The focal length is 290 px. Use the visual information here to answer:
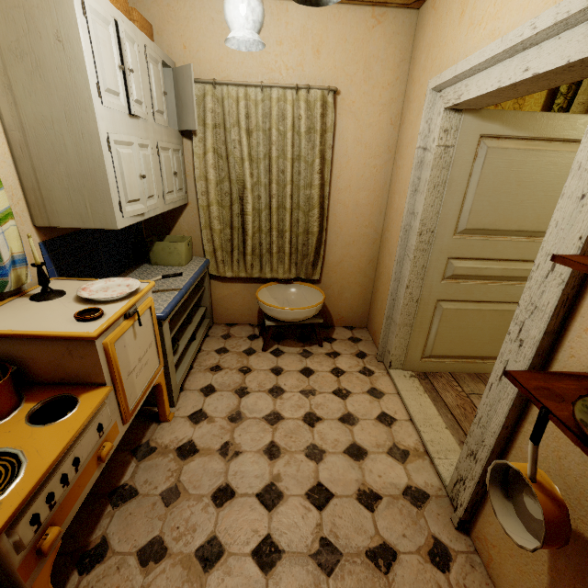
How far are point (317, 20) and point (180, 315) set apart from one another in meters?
2.66

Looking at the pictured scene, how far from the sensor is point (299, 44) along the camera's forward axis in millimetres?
2428

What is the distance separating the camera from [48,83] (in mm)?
1405

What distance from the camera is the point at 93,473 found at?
1268 mm

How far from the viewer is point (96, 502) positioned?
1.61 meters

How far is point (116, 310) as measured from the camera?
1431 millimetres

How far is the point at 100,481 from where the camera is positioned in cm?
171

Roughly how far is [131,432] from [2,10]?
2329 millimetres

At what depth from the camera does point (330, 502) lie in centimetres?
167

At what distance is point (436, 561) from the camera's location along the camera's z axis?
143 centimetres

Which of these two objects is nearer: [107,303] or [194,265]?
[107,303]

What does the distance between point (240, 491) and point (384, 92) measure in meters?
3.23

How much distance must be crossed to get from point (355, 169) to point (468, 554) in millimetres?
2851

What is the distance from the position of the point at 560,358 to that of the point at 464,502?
94cm

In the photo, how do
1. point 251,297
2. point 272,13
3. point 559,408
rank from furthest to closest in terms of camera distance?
point 251,297 → point 272,13 → point 559,408

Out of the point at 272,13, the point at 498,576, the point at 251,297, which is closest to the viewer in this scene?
the point at 498,576

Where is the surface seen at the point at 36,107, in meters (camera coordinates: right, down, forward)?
(-1.26, -0.92, 1.44)

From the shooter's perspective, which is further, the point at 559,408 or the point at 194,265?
the point at 194,265

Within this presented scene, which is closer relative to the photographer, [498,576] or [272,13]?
[498,576]

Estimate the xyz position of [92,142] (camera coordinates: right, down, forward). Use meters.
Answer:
(-1.04, -0.78, 1.51)

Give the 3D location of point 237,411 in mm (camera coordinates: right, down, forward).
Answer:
(-431, 894, 2244)

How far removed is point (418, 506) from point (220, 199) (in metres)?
2.80

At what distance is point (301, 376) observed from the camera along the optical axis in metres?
2.65
